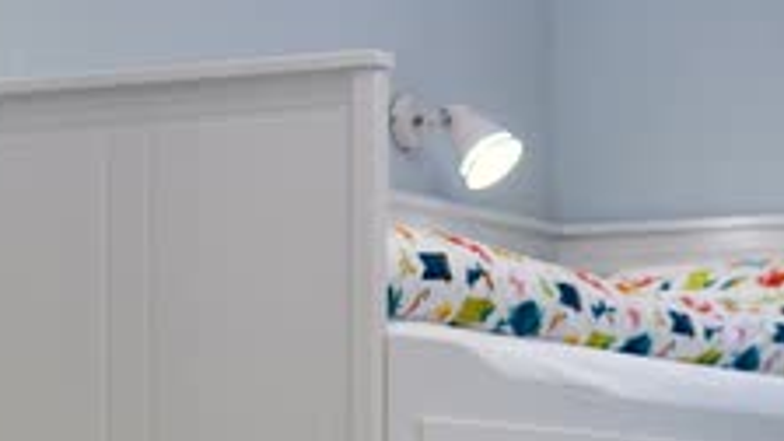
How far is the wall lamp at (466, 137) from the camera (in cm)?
501.2
